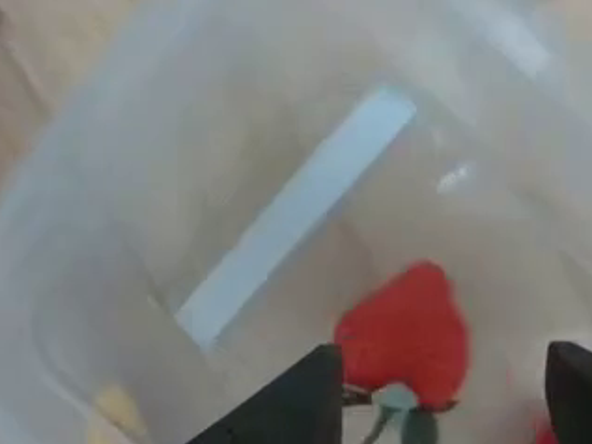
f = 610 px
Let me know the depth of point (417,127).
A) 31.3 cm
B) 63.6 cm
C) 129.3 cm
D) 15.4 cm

D)

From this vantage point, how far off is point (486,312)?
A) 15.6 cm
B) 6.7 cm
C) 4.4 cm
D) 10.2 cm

A)

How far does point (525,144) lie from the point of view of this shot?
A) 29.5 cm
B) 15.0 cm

B)

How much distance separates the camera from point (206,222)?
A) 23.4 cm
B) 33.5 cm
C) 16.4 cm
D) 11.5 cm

C)

